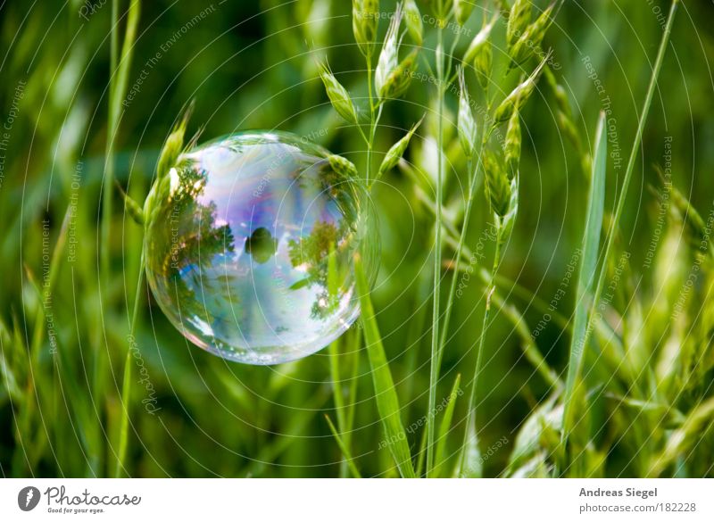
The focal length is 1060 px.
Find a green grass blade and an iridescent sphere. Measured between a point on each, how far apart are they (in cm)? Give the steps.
Green grass blade: pixel (586, 270), depth ≈ 25.6 cm
Iridescent sphere: pixel (259, 246), depth ≈ 25.3 cm
Offset in the image plane ≈ 7.9 cm
Depth offset = 25.6 - 25.3 = 0.3 cm
Straight-line distance = sqrt(offset in the image plane^2 + depth offset^2) = sqrt(7.9^2 + 0.3^2) = 7.9 cm
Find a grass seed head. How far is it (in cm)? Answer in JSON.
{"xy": [173, 145], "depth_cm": 25.2}
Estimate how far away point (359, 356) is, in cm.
29.9
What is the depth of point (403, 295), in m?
0.31
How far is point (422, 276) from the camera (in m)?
0.31
